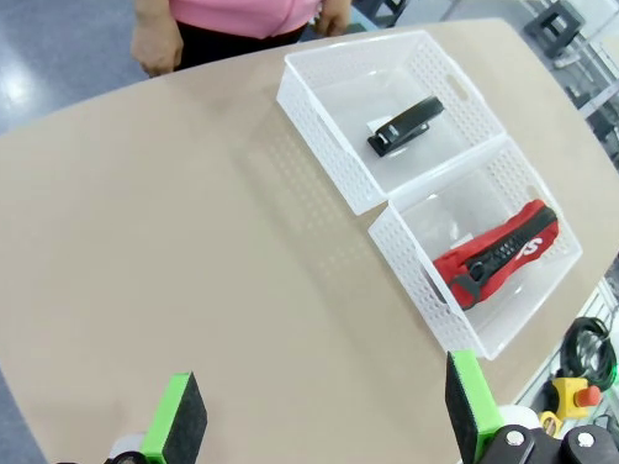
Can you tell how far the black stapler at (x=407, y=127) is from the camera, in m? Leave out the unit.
0.588

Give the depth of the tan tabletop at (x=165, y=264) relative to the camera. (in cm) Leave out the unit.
44.1

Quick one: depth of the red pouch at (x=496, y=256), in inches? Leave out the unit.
19.3

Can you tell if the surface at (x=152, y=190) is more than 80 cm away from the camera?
no

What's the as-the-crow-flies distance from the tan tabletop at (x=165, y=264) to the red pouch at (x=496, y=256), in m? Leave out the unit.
0.367

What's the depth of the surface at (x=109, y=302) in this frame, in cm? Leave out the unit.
40.3

